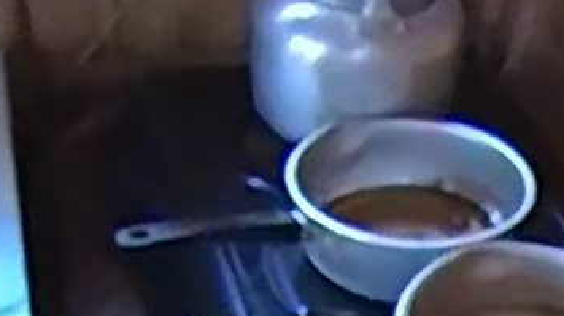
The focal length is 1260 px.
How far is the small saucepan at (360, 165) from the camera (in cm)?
101.3
